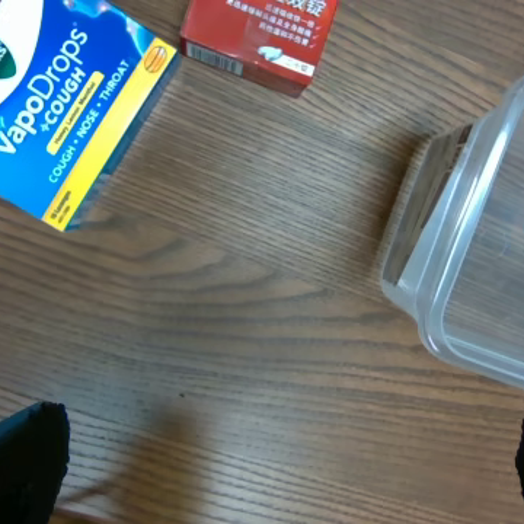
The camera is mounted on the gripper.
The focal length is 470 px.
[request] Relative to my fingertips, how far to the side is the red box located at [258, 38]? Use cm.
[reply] left by 1.7 cm
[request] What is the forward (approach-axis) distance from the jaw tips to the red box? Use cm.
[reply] 20.0 cm
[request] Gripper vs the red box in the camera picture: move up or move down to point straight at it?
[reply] up
